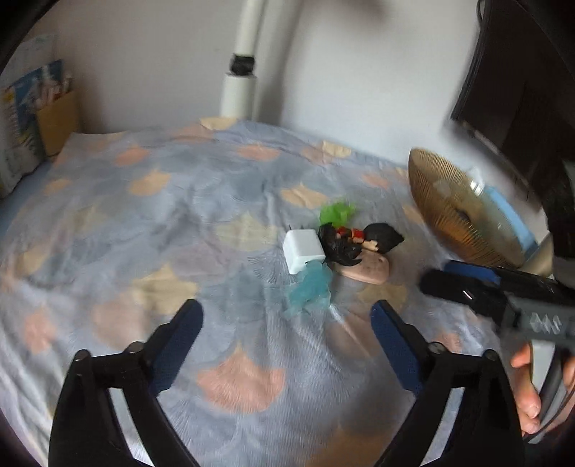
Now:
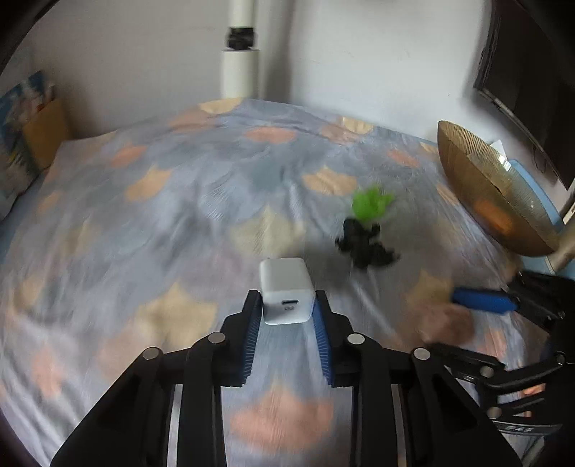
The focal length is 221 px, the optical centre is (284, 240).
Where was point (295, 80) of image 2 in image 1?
[286, 105]
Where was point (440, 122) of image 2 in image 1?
[413, 149]
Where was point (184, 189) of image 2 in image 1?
[181, 191]
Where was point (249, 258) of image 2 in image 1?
[228, 250]
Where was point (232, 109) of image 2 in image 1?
[228, 127]
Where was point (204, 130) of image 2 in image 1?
[202, 142]
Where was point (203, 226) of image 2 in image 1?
[194, 222]
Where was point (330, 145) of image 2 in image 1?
[309, 165]
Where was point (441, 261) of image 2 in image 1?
[396, 269]
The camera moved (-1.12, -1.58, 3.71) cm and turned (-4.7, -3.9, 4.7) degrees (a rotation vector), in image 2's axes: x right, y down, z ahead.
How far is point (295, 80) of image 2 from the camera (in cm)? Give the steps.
Same point in image 1: (286, 105)
Lens distortion: too large to triangulate
Depth: about 27.4 cm
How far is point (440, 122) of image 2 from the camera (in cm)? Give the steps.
Same point in image 1: (413, 149)
Lens distortion: too large to triangulate
Depth: about 22.5 cm
